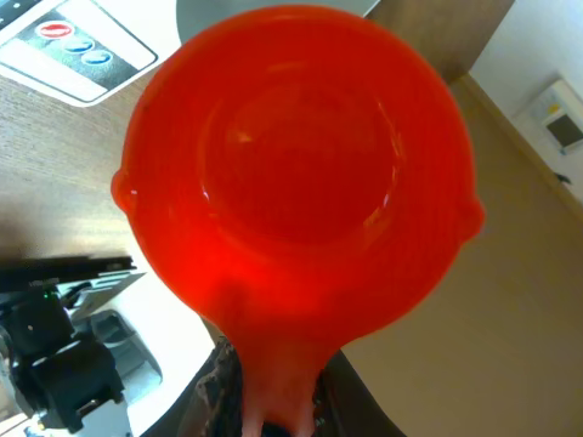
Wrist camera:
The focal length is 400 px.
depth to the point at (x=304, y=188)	4 inches
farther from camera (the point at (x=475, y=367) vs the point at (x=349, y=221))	The point at (x=475, y=367)
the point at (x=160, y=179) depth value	3 inches
